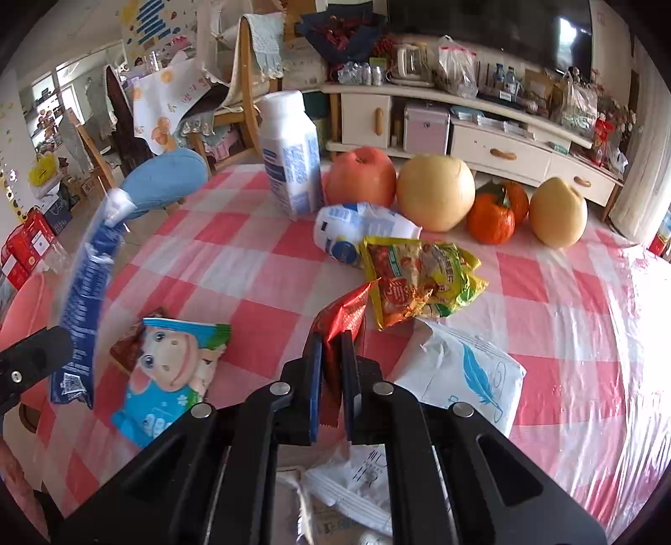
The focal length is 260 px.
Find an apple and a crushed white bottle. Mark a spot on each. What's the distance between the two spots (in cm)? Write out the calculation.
Apple: at (361, 176), depth ≈ 22.8 cm
Crushed white bottle: at (361, 231), depth ≈ 22.1 cm
Offset across the image ≈ 5.4 cm
Depth offset = 22.8 - 22.1 = 0.7 cm
Distance = √(offset across the image² + depth offset²) = √(5.4² + 0.7²) = 5.4 cm
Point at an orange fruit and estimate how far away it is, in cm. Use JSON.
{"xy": [491, 218], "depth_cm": 21.0}
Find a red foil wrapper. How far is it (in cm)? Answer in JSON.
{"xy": [342, 319], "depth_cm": 12.1}
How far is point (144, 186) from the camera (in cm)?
50.0
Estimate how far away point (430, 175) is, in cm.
20.6
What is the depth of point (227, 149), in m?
1.509
